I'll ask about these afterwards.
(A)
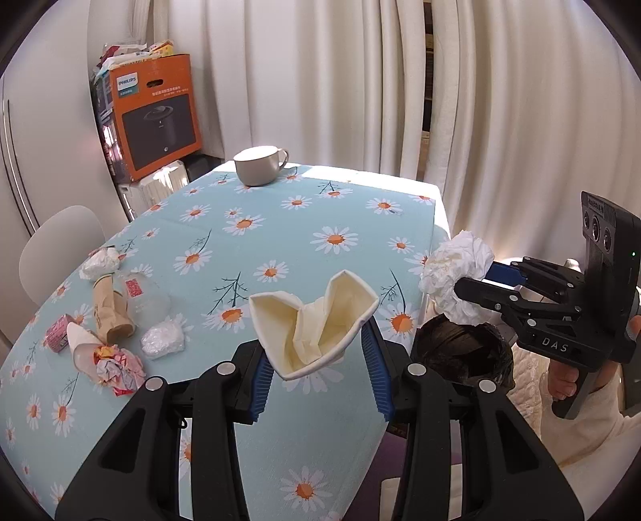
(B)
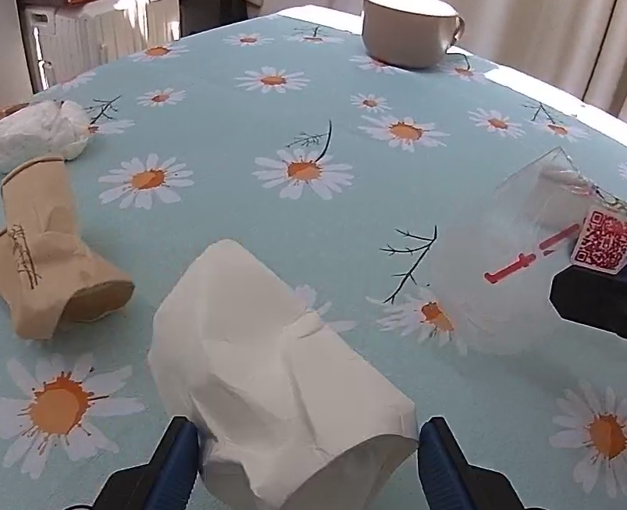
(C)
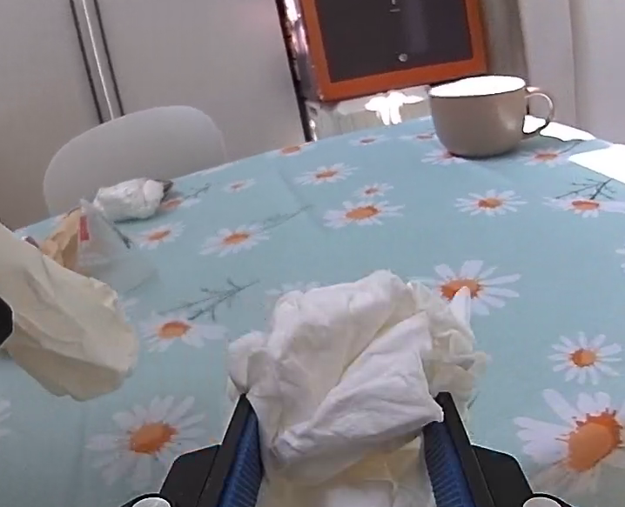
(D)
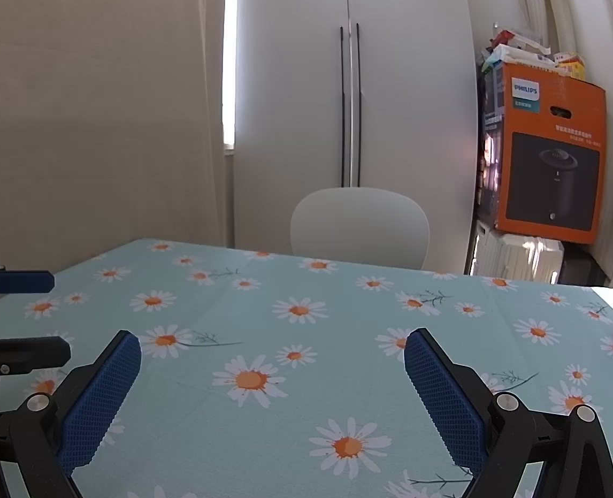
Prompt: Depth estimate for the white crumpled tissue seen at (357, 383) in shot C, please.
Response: 10.6 centimetres.

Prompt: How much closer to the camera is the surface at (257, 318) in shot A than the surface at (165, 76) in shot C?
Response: 123.1 centimetres.

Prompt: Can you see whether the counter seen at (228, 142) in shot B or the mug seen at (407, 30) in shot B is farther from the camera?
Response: The mug.

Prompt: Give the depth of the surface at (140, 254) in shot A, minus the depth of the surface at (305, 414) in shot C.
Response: 23.5 centimetres.

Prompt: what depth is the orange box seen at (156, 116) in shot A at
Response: 76.2 centimetres.

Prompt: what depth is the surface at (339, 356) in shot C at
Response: 11.4 centimetres.

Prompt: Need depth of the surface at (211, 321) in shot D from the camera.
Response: 35.0 centimetres.

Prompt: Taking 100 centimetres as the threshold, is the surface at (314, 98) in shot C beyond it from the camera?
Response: Yes.

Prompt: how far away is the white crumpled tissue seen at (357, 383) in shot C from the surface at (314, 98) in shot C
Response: 121.7 centimetres.

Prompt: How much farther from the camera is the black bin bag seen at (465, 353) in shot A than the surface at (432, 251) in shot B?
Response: 29.2 centimetres.

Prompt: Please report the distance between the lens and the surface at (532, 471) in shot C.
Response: 17.5 centimetres.

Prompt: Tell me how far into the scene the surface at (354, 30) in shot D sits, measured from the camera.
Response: 104.7 centimetres.

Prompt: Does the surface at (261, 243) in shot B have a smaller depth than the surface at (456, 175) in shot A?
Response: Yes.

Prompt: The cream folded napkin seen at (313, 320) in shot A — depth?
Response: 10.1 centimetres.

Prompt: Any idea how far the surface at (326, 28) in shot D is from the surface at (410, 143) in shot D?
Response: 55.5 centimetres.

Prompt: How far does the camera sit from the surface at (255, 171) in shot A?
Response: 47.7 centimetres.

